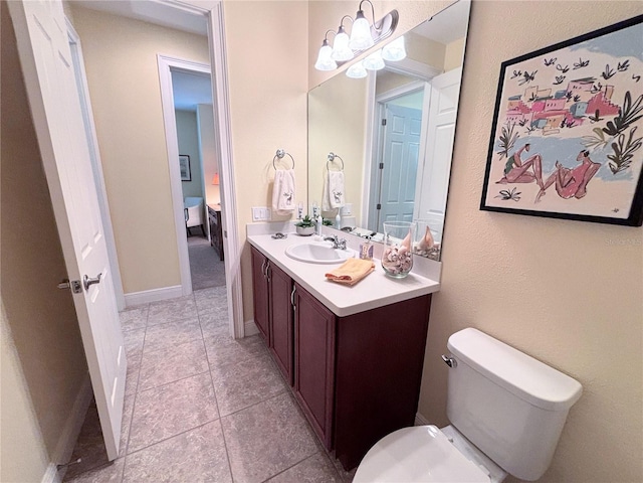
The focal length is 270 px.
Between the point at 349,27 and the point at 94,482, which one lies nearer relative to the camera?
the point at 94,482

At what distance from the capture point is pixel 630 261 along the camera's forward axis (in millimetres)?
692

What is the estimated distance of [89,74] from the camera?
2.18 metres

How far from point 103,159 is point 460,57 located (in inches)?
109

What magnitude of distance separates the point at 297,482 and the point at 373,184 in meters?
1.53

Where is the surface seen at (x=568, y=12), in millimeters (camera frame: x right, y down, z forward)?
(689, -638, 752)

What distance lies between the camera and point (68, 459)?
1231mm

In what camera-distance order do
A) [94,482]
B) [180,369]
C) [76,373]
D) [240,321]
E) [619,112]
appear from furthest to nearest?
[240,321] → [180,369] → [76,373] → [94,482] → [619,112]

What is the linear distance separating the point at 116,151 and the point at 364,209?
2272mm

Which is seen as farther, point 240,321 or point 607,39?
point 240,321

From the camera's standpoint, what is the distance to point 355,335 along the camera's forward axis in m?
1.05

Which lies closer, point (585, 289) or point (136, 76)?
point (585, 289)

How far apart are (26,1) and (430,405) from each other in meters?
2.18

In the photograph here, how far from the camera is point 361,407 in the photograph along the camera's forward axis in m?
1.16

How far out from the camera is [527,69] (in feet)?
2.74

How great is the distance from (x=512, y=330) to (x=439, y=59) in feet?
3.61

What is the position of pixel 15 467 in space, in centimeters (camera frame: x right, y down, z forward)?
(-101, 75, 89)

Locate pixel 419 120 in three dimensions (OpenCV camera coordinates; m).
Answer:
(0.46, -0.57, 1.28)

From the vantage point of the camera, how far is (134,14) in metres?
2.19

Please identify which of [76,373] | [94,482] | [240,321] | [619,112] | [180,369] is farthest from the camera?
[240,321]

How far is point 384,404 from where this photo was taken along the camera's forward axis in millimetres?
1241

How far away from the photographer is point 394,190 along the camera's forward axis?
58.7 inches

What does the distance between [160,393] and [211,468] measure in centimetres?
63
